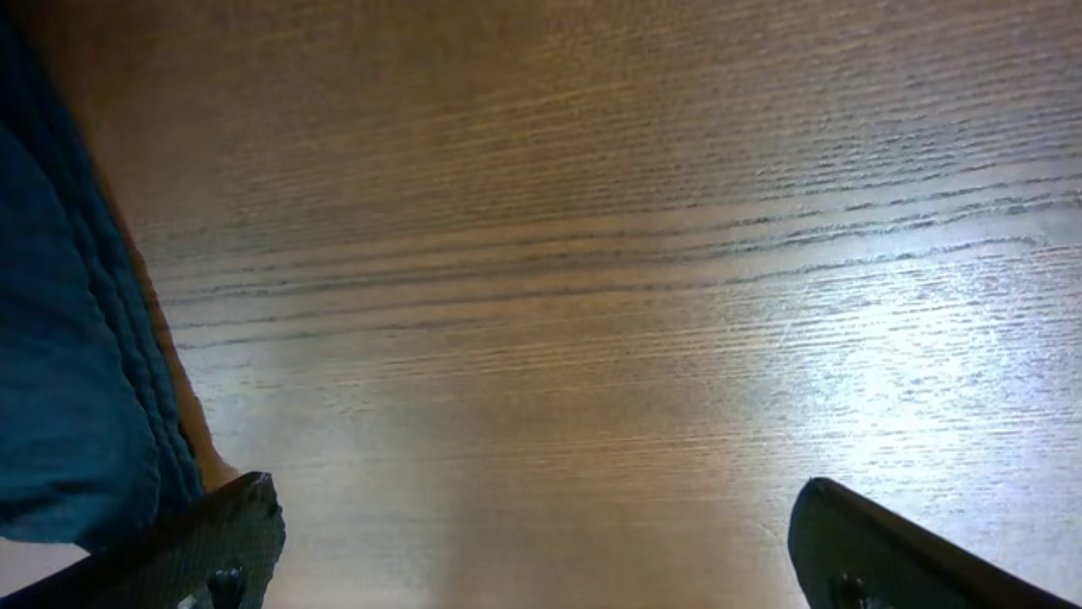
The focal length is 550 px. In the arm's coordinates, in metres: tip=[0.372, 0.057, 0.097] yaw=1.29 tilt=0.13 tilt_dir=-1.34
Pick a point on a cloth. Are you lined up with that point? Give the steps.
Cloth: pixel (98, 472)
Spot straight below the gripper: (574, 255)
Error right in the picture ≈ -0.228 m
Error up in the picture ≈ -0.124 m
Picture right, in the arm's axes = (cos(yaw), sin(yaw)) = (cos(1.29), sin(1.29)) = (0.277, 0.961)
Picture up, in the arm's axes = (-sin(yaw), cos(yaw)) = (-0.961, 0.277)
Move = error right * picture right + error up * picture up = -0.228 * (0.277, 0.961) + (-0.124) * (-0.961, 0.277) = (0.056, -0.253) m
Goal = tip + move = (0.372, 0.057) + (0.056, -0.253) = (0.428, -0.196) m
Distance to move = sqrt(0.056^2 + (-0.253)^2) = 0.259 m
Lined up (within 0.02 m)? 0.259 >= 0.02, so no
